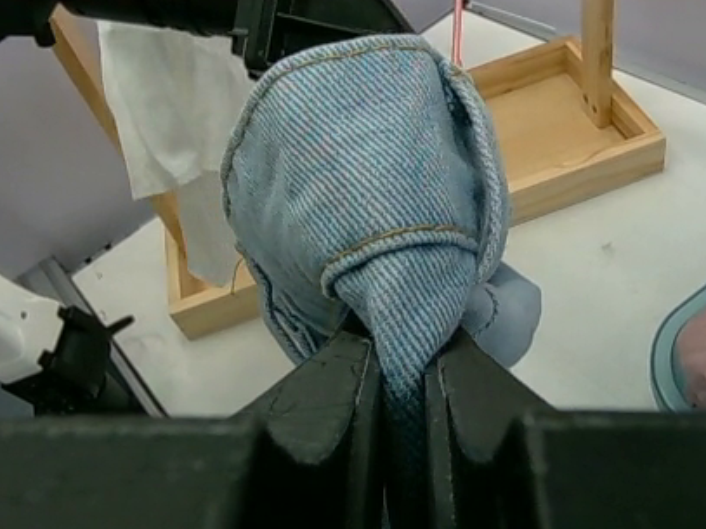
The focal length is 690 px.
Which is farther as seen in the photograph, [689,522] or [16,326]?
[16,326]

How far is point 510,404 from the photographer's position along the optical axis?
0.083m

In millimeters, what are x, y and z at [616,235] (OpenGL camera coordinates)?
(283, 31, -712)

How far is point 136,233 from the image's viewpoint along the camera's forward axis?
918mm

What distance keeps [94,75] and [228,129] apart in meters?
0.234

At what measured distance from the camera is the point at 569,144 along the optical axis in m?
0.806

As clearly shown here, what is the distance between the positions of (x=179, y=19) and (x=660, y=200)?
58.2 centimetres

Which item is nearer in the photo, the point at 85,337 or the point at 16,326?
the point at 16,326

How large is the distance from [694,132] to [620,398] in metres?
0.366

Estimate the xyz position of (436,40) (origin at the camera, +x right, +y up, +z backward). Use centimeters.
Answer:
(12.9, 34.6, -102.7)

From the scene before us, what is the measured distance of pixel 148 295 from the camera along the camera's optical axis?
32.95 inches

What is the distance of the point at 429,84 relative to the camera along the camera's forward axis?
0.116 meters

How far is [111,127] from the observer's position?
2.185 ft

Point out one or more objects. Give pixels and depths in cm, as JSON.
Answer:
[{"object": "skirt", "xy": [375, 176], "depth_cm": 10.7}]

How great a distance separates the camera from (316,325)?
0.440 feet

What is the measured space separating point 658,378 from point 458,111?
46.7cm

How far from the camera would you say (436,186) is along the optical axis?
109 mm
